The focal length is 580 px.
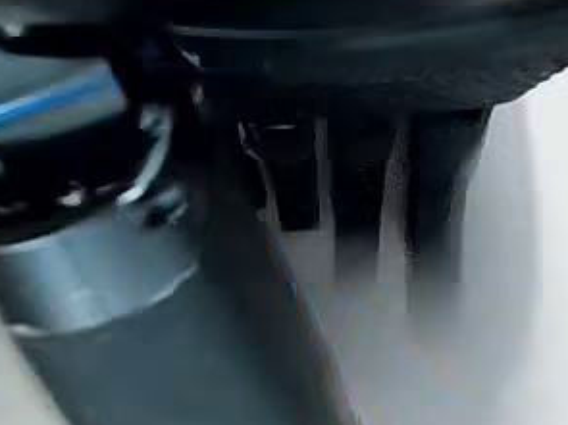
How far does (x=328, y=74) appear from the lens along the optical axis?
61 mm

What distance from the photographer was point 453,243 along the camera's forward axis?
0.144m

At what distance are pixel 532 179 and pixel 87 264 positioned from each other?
101 millimetres

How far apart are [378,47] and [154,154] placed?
0.085ft

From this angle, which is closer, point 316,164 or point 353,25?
point 353,25

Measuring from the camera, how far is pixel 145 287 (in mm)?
64

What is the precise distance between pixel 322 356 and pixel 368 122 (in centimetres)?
3.6

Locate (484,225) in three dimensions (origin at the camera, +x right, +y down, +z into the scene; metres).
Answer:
(0.047, 0.003, 0.138)

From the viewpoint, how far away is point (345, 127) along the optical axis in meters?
0.094

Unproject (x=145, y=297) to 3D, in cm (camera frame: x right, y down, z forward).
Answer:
(-1.5, 0.9, 6.5)

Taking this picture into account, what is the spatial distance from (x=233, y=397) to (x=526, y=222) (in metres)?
0.086

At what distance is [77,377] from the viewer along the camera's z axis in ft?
0.218

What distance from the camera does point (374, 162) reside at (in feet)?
0.381

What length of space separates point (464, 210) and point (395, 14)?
97mm

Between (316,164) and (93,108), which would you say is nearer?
(93,108)

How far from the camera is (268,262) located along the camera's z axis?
7.7 centimetres

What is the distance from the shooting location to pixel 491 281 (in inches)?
5.48

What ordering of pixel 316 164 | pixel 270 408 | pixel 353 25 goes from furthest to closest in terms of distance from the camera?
pixel 316 164 > pixel 270 408 > pixel 353 25

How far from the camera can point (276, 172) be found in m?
0.123

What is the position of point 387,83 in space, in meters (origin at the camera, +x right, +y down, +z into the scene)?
(0.011, -0.014, 0.065)

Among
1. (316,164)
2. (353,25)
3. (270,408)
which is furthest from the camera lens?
(316,164)

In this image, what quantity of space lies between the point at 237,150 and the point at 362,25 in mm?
29

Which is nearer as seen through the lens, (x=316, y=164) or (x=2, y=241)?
(x=2, y=241)
